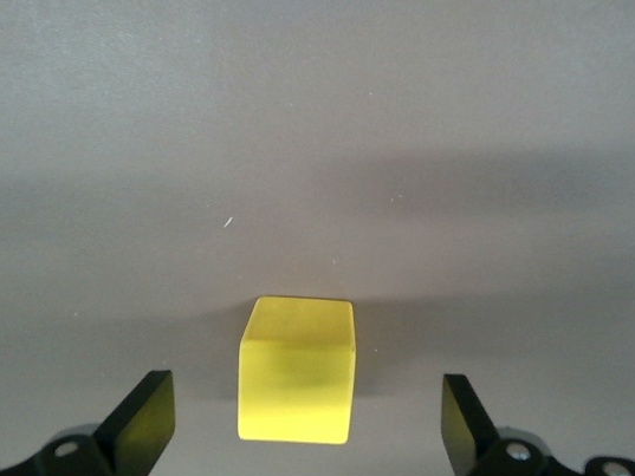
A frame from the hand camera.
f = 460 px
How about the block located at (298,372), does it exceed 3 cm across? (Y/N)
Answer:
Y.
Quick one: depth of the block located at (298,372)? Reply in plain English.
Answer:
Along the camera's viewing axis, the block located at (298,372) is 19.7 cm out.
